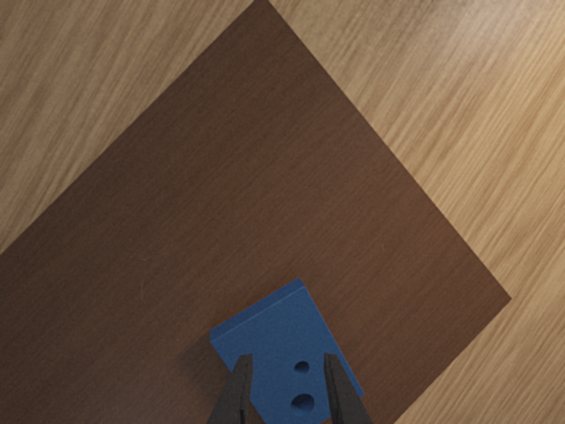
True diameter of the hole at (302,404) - 2 centimetres
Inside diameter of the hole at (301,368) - 1 centimetre
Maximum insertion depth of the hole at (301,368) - 1 centimetre
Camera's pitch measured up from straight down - 16°
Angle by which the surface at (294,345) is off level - 0°
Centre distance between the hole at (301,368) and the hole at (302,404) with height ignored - 3 centimetres
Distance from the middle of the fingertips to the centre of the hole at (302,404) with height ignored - 12 centimetres
